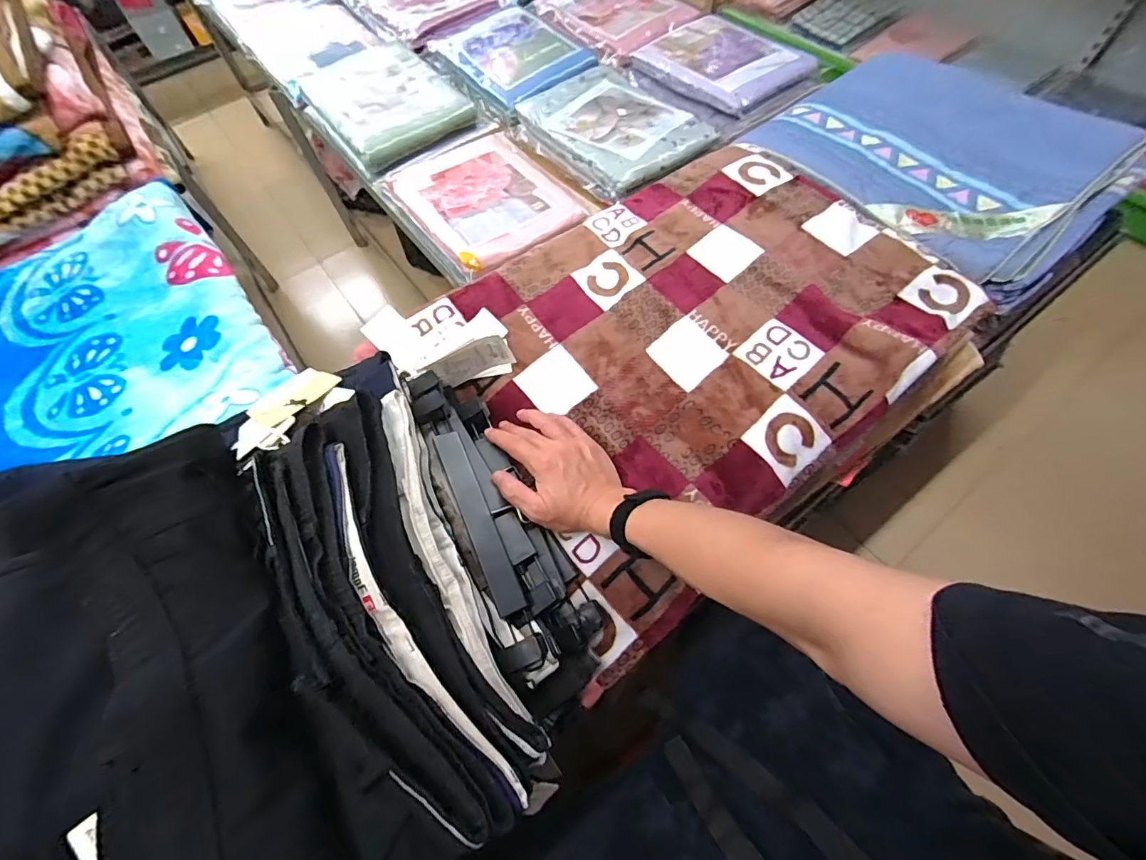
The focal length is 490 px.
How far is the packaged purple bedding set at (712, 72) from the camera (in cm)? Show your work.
Edge pixels: (631, 55), (817, 68)
Real size: about 43.5 cm
Size in the image = sqrt((817 - 631)^2 + (68 - 55)^2) = 186 px
Depth = focal length * real size / size in the image = 490 * 43.5 / 186 = 114.6 cm
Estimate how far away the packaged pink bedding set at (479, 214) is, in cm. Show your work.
Edge pixels: (386, 178), (596, 210)
Real size: about 42.4 cm
Size in the image = sqrt((596 - 386)^2 + (210 - 178)^2) = 212 px
Depth = focal length * real size / size in the image = 490 * 42.4 / 212 = 98.0 cm
